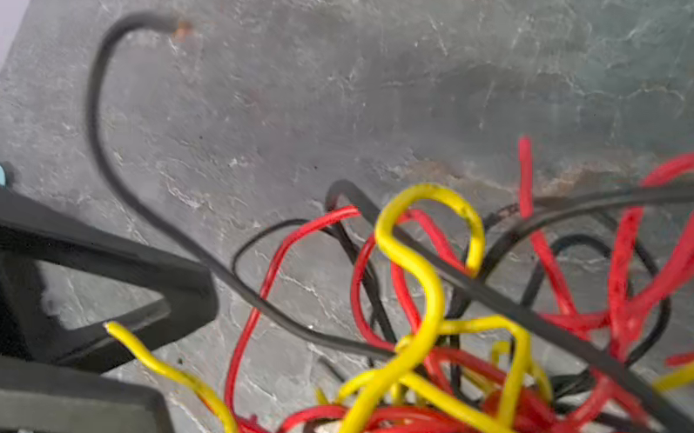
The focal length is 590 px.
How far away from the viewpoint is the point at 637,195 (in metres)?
0.224

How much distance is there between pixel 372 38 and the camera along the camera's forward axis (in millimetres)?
324

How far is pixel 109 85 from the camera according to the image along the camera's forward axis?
0.442 m

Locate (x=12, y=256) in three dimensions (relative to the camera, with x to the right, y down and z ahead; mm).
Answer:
(-95, 11, 160)

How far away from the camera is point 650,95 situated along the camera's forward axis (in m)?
0.250

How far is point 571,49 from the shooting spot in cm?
26.9

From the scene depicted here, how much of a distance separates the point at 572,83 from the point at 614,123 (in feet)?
0.083

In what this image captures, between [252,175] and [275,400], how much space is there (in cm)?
12.3

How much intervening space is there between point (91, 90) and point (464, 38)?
29.7 centimetres

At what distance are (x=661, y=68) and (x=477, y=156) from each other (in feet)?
0.262

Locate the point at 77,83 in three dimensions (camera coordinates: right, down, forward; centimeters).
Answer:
(-22.1, -10.3, 46.5)

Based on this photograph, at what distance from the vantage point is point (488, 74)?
287 mm

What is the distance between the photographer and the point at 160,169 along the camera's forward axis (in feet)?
1.290

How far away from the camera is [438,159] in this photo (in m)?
0.292

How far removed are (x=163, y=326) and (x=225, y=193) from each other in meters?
0.200

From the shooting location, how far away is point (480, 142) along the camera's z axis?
0.282m

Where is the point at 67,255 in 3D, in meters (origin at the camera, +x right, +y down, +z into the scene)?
(-0.077, 0.010, 0.156)
